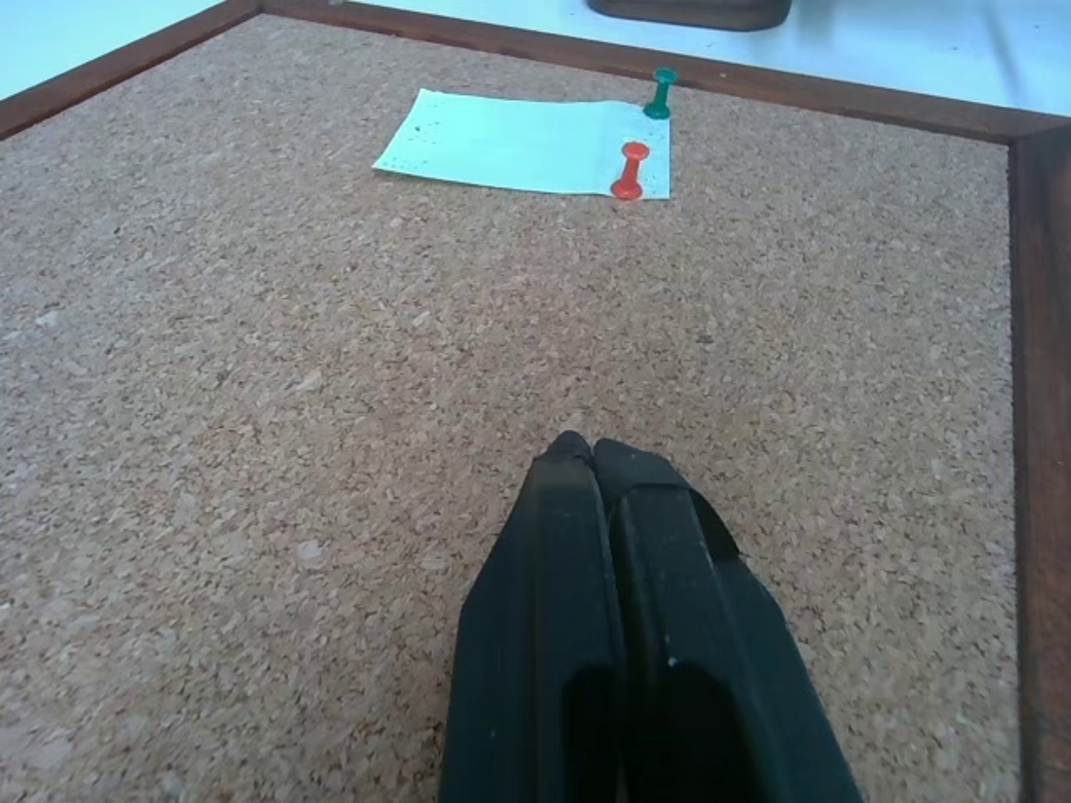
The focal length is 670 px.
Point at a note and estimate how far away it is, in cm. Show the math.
Position in the image: (522, 144)
Edge pixels: (395, 135), (668, 152)
Span in the image = √((668 − 395)² + (152 − 135)²) = 274 px
Physical span ≈ 7.6 cm
Depth = focal length × physical span / span in the image = 670 × 7.6 / 274 = 18.6 cm
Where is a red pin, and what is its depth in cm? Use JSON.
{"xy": [628, 171], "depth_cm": 16.1}
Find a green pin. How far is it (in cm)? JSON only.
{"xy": [661, 92], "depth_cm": 19.0}
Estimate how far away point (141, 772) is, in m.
0.080
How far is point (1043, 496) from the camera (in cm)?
10.6
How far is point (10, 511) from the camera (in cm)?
10.4
